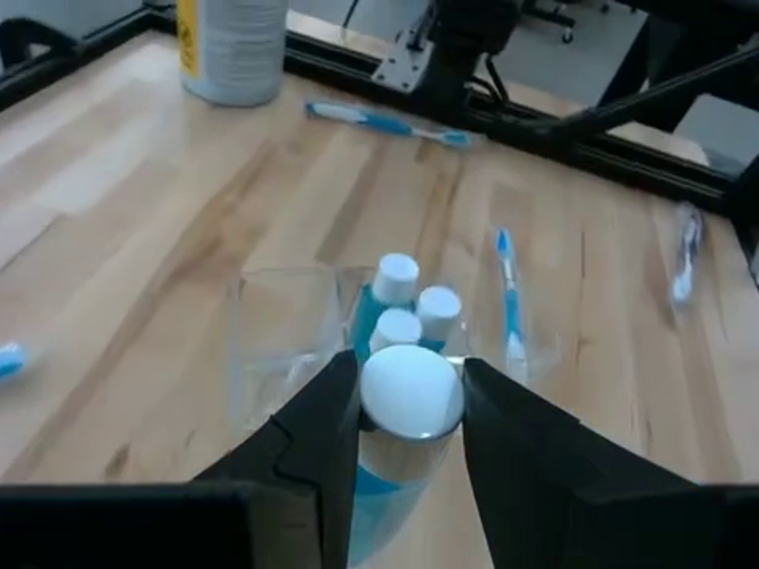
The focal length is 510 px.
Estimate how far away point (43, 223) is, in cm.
37.8
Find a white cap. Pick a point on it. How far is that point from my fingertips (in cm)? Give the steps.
Where the fingertips would meet: pixel (409, 378), depth ≈ 11.0 cm
White cap: pixel (394, 285), depth ≈ 27.4 cm
Forward = object depth − fingertip depth = 27.4 − 11.0 = 16.4 cm
Right of the fingertips ≈ 0.7 cm
Down from the fingertips ≈ -2.1 cm
Straight-line distance = √(forward² + right² + down²) = √(16.4² + 0.7² + (-2.1)²) = 16.5 cm
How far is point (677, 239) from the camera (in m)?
0.530
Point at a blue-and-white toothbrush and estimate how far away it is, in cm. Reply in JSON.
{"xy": [457, 139], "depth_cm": 56.2}
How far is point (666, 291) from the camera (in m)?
0.467
